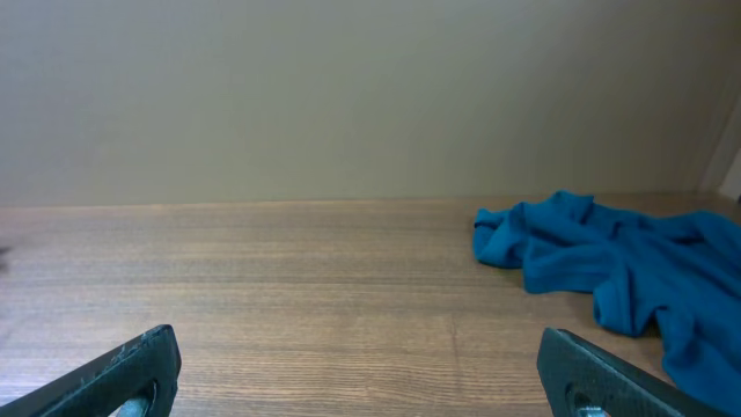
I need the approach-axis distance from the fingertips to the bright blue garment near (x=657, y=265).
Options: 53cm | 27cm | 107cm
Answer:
27cm
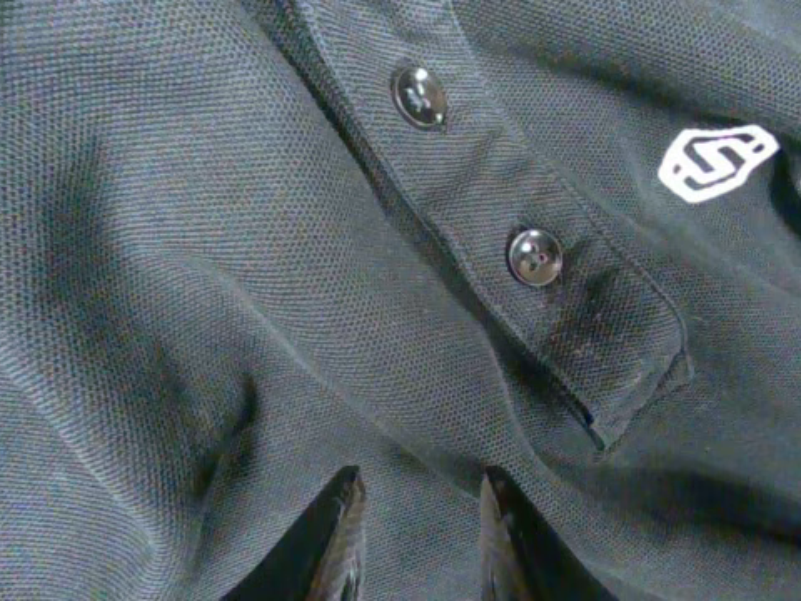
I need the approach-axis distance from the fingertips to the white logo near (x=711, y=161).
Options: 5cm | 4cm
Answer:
5cm
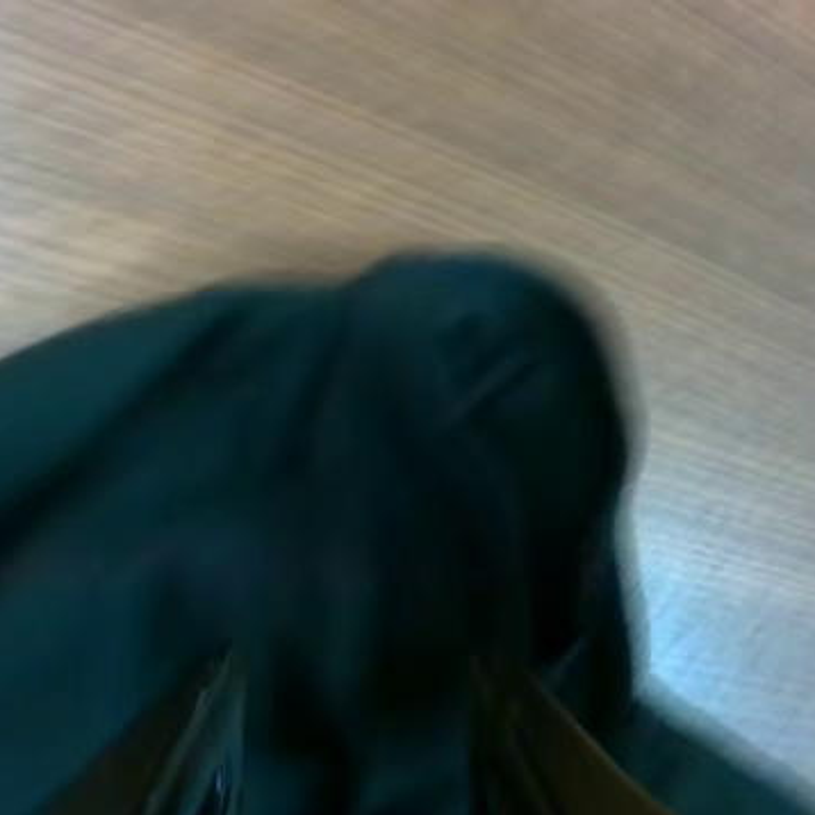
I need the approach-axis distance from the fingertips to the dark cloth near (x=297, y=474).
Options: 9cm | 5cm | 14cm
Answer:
5cm
